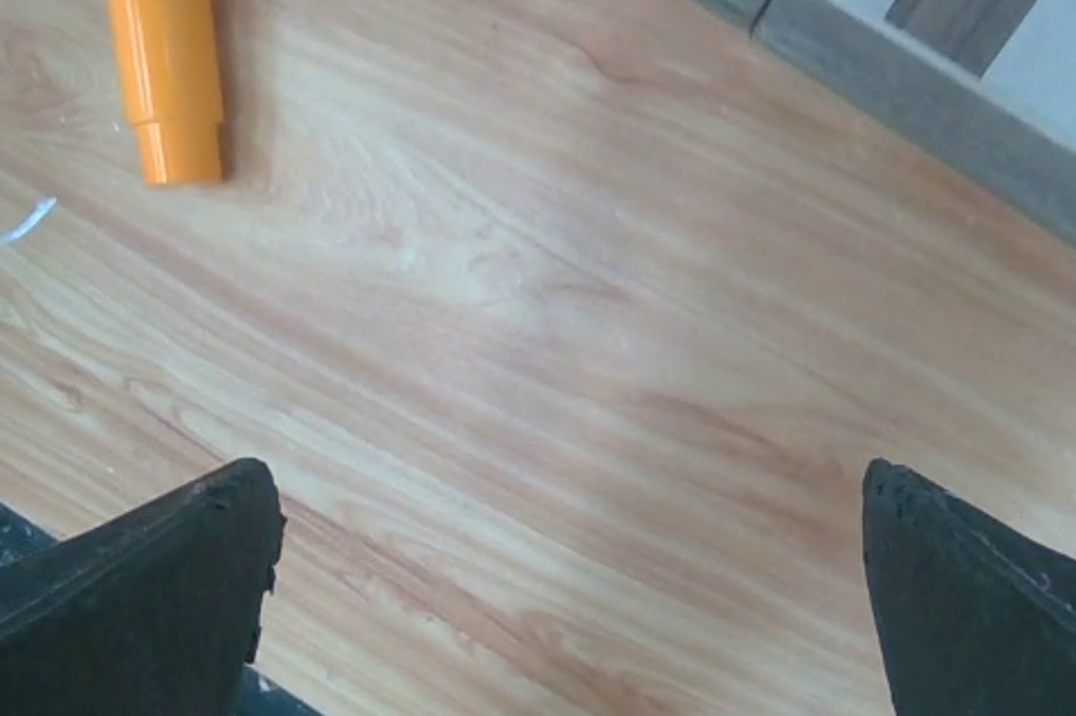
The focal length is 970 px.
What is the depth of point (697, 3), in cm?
26.7
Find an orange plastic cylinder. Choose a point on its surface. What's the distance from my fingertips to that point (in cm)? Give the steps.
Where the fingertips would meet: at (558, 486), depth: about 14.9 cm
Orange plastic cylinder: at (167, 61), depth: about 31.3 cm
Forward = object depth - fingertip depth = 31.3 - 14.9 = 16.4 cm
Right of the fingertips: about -13.4 cm
Down from the fingertips: about -11.9 cm
Distance = sqrt(forward^2 + right^2 + down^2) = sqrt(16.4^2 + (-13.4)^2 + (-11.9)^2) = 24.3 cm
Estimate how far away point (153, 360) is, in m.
0.359
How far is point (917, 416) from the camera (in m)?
0.282
